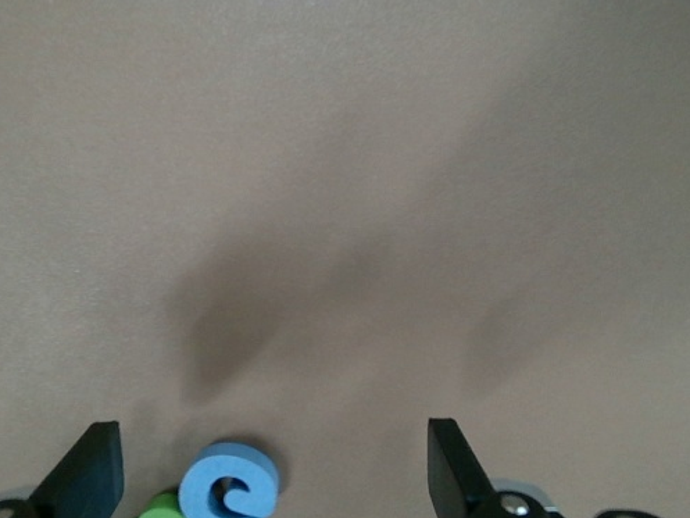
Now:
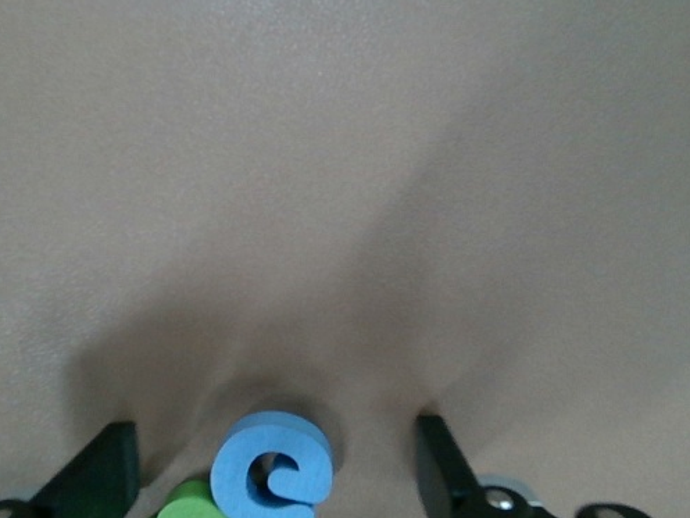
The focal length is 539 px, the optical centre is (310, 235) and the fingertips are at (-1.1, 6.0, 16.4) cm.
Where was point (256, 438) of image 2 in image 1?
[216, 465]
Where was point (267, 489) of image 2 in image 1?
[224, 505]
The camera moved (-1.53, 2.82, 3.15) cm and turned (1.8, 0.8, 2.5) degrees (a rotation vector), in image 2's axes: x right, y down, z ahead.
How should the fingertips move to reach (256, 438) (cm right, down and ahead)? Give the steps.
Match in image 1: (216, 465)
Lens distortion: small
Corrected for the turn = (216, 465) rotated by (-1.8, -0.8, -2.5) degrees = (218, 490)
Parallax in y = 490 - 438 = 52 px
Pixels from centre = 490 - 235 = 255 px
Depth = (focal length * move down - pixels from centre * move ahead) / parallax = (539 * 2.82 - 255 * 3.15) / 52 = (1519.98 - 803.25) / 52 = 716.73 / 52 = 13.8 cm
Right of the camera = (x - centre x) * depth / focal length = (256 - 310) * 13.8 / 539 = -1.4 cm
Down from the camera = (y - centre y) * depth / focal length = (438 - 235) * 13.8 / 539 = 5.2 cm
Offset = (right, down, depth) - fingertips = (-1.4, 5.2, 13.8) - (-1.1, 6.0, 16.4) = (-0.3, -0.8, -2.6) cm
Between the fingers? maybe
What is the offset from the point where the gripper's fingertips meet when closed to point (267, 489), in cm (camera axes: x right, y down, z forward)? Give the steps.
Match in image 1: (224, 505)
Lens distortion: small
Corrected for the turn = (224, 505) rotated by (-1.8, -0.8, -2.5) degrees = (227, 531)
Parallax in y = 531 - 489 = 42 px
Pixels from centre = 531 - 235 = 296 px
Depth = (focal length * move down - pixels from centre * move ahead) / parallax = (539 * 2.82 - 296 * 3.15) / 42 = (1519.98 - 932.4) / 42 = 587.58 / 42 = 14.0 cm
Right of the camera = (x - centre x) * depth / focal length = (267 - 310) * 14.0 / 539 = -1.1 cm
Down from the camera = (y - centre y) * depth / focal length = (489 - 235) * 14.0 / 539 = 6.6 cm
Offset = (right, down, depth) - fingertips = (-1.1, 6.6, 14.0) - (-1.1, 6.0, 16.4) = (0.0, 0.6, -2.4) cm
Between the fingers? yes
